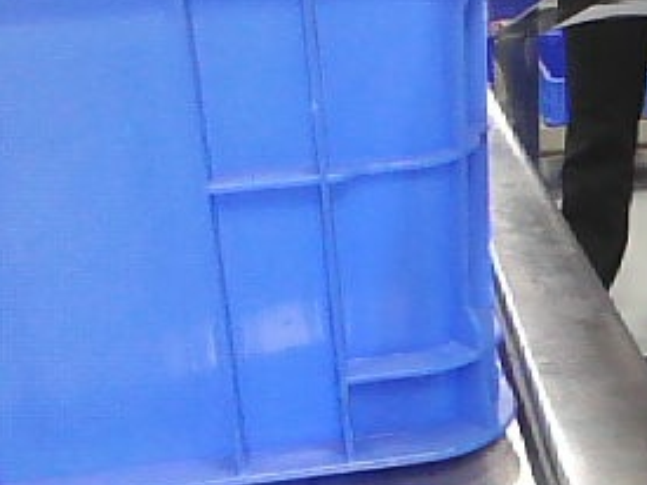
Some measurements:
**Question:** i need the depth for the spot at (88, 382)
**Answer:** About 307mm.

**Question:** From the camera's point of view, is the spot at (431, 45) more than 200mm away? (yes/no)
**Answer:** Yes.

**Question:** Looking at this photo, what's the depth of the spot at (556, 340)?
**Answer:** About 346mm.

**Question:** Where along the depth axis is the spot at (194, 483), counting from the camera?
**Answer:** About 304mm.

**Question:** need distance the spot at (194, 483) to the spot at (467, 269)
**Answer:** About 90mm.

